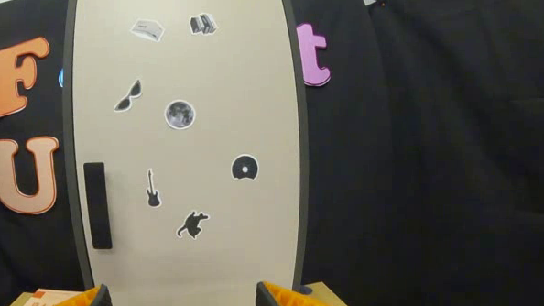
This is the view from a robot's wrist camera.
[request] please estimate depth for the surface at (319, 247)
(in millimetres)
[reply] 1184 mm
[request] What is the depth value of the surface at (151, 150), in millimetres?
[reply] 361 mm
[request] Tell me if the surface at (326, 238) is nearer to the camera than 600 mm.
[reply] no
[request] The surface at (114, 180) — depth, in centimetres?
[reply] 34.3 cm
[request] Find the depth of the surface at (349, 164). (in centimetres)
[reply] 121.1 cm
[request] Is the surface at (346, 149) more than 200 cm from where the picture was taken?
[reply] no
